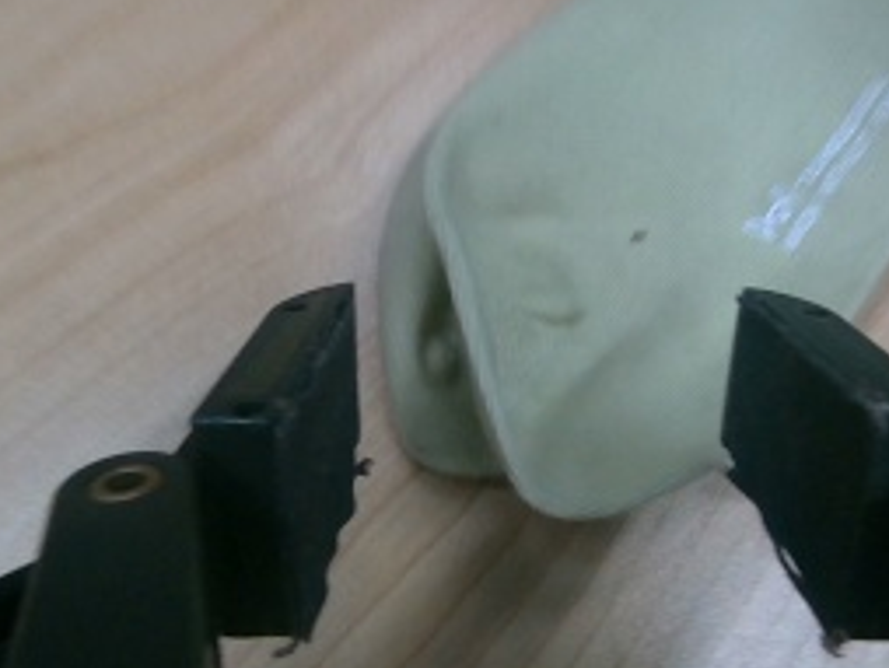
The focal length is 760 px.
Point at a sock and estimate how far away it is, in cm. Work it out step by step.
Location: (712, 166)
Endpoints: (546, 18), (869, 293)
Span in pixels = √((869 − 546)² + (293 − 18)²) = 424 px
Actual span ≈ 8.3 cm
Distance from the camera = focal length × actual span / span in pixels = 760 × 8.3 / 424 = 14.9 cm
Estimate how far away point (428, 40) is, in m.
0.159
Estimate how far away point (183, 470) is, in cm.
7.0
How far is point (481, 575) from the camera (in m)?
0.119
